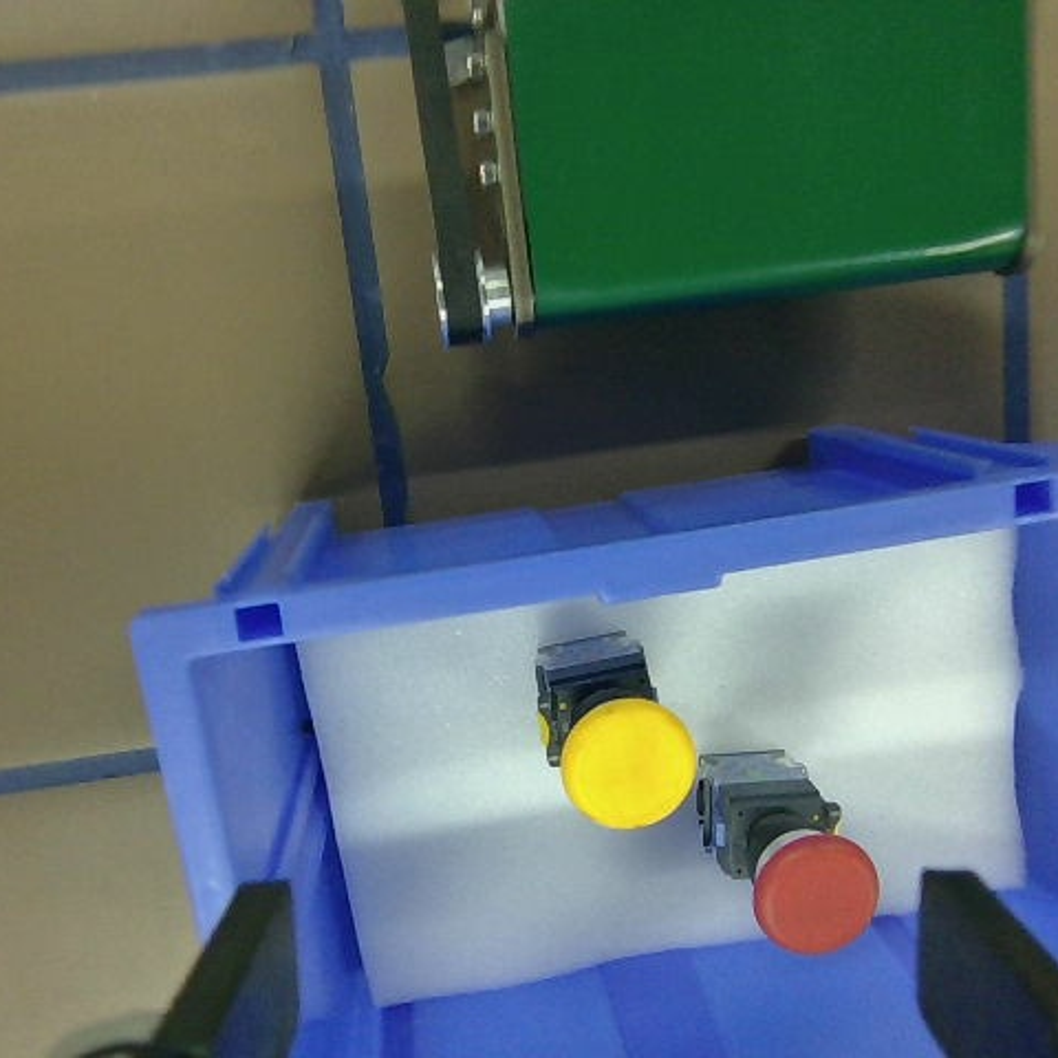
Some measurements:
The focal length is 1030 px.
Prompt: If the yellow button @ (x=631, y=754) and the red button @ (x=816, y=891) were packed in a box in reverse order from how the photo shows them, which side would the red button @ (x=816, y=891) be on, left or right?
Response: left

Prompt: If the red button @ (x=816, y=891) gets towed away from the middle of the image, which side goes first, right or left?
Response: right

